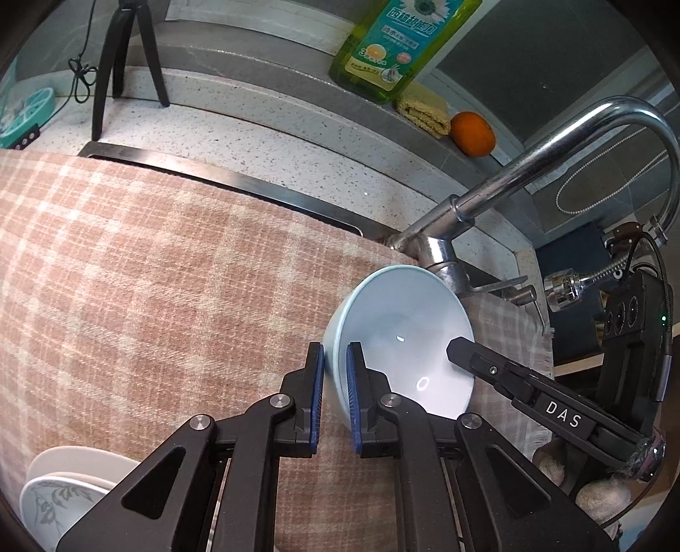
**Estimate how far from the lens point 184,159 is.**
Roughly 218 millimeters

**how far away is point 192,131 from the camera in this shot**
Roughly 234 millimeters

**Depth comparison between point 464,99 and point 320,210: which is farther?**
Point 464,99

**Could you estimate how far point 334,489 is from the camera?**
Roughly 149 millimeters

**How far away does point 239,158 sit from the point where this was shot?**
Roughly 251 millimeters

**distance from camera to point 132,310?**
Roughly 132 millimeters

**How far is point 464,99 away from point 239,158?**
Roughly 399 millimeters

